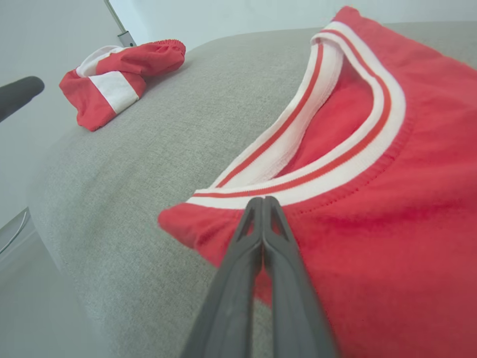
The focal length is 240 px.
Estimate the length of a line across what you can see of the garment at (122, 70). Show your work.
Physical size ≈ 17.0 cm
Edges: (75, 106), (163, 40)
Size in the image = √((163 − 75)² + (106 − 40)²) = 110 px
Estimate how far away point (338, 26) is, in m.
0.165
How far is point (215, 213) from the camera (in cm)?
12.0
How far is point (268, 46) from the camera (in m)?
0.328
